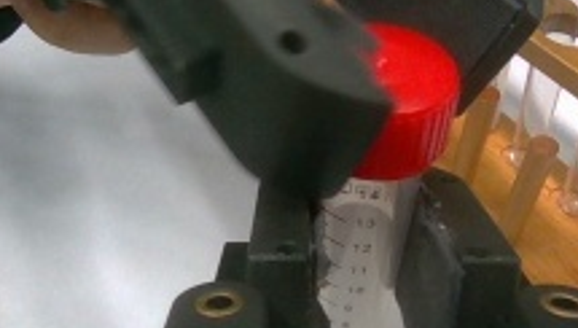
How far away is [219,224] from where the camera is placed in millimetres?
263

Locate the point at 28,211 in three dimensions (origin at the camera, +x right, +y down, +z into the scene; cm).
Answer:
(-12.0, 2.2, 27.1)

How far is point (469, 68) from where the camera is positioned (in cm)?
8.1

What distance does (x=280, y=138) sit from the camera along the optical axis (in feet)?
0.23

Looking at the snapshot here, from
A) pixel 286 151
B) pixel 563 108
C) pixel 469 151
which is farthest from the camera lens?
pixel 563 108

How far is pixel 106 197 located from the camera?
27.6 centimetres

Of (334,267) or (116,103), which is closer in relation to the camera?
(334,267)

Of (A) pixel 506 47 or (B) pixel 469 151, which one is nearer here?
(A) pixel 506 47

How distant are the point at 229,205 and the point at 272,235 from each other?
0.650ft

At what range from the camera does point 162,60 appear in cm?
7.4

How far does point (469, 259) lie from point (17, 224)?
0.798 feet

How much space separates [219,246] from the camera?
255 mm

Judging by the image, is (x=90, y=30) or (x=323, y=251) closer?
(x=323, y=251)

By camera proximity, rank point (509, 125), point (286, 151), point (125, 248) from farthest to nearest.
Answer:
point (509, 125) → point (125, 248) → point (286, 151)

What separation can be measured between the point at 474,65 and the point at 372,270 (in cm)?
3.2

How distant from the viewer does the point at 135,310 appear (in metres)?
0.23

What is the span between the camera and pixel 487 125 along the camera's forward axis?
220 millimetres

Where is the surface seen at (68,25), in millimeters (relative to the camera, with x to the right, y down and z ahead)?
(-58, -36, 156)

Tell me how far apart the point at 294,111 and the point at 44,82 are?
0.31 meters

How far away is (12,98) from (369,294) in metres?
0.30

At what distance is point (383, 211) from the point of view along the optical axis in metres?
0.07

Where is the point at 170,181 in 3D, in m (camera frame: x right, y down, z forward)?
(-0.057, 0.009, 0.282)

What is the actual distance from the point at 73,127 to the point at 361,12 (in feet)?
0.81
